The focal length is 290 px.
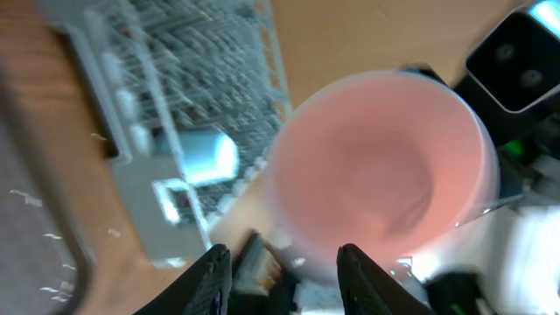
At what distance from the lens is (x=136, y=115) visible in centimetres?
31.7

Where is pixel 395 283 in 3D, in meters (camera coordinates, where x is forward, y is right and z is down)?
(0.065, 0.026, 0.029)

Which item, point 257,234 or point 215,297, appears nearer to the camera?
point 215,297

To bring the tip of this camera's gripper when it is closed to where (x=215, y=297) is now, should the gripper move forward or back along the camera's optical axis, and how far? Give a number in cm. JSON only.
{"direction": "back", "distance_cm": 1.8}

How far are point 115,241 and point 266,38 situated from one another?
60.8cm

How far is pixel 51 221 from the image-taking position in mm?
275

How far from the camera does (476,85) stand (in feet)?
0.529

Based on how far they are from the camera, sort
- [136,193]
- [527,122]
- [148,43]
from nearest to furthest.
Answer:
1. [527,122]
2. [136,193]
3. [148,43]

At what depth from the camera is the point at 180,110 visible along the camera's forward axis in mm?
465

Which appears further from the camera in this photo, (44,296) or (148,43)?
(148,43)

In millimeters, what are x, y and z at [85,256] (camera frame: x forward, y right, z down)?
(304, -213, 107)

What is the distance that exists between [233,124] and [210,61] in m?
0.135

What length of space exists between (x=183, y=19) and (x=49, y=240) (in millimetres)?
391

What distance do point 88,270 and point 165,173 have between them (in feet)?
0.432

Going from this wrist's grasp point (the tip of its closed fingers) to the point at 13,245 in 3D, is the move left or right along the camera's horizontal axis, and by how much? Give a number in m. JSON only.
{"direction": "left", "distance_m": 0.233}

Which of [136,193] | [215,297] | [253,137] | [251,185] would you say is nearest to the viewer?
[215,297]

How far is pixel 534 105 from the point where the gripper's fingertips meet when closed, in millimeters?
155

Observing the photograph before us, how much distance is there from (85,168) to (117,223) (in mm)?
78

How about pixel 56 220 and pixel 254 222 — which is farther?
pixel 254 222

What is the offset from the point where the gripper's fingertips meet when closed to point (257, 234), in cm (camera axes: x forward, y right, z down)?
(63.5, -6.1, 16.4)

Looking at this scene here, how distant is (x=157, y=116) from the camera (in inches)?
12.10

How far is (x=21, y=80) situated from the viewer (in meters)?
0.267

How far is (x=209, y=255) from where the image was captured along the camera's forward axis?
0.081 m

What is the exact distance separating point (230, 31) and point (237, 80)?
0.356ft

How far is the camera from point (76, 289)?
291 mm

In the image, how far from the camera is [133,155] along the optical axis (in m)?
0.326

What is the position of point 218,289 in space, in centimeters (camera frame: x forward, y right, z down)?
(7.9, -1.8, 3.6)
